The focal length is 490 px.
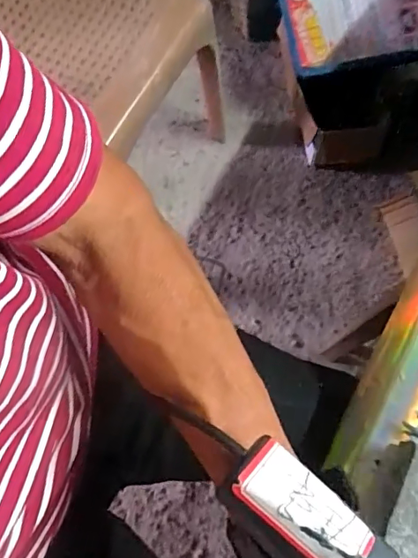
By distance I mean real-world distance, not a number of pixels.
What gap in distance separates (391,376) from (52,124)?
1.018 ft

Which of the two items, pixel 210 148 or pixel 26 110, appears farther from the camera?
pixel 210 148

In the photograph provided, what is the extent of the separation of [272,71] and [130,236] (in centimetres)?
98.7

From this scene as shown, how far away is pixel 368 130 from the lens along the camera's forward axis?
2.959ft

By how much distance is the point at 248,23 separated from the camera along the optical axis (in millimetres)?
1058

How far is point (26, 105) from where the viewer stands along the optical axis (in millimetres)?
193

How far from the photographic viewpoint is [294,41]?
0.966 metres

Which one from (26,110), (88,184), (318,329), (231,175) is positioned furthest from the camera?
(231,175)

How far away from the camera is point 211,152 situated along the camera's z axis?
1017mm

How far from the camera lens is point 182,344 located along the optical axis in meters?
0.248

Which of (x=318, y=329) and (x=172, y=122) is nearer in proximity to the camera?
(x=318, y=329)

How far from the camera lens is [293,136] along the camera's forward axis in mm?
1000

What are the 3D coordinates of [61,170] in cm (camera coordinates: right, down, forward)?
(-6.3, -4.7, 21.2)

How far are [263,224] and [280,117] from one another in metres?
0.243

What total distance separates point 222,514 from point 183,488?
75mm

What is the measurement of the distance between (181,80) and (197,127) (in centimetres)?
11.9

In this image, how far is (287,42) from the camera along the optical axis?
0.996m

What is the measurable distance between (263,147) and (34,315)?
0.838m

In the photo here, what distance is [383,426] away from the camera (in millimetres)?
363

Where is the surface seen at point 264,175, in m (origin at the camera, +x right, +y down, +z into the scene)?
(0.116, -0.214, 0.991)

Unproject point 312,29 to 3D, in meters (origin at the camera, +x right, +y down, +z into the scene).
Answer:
(0.197, -0.474, 0.891)

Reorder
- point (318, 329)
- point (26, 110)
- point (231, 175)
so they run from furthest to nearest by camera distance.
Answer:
point (231, 175)
point (318, 329)
point (26, 110)
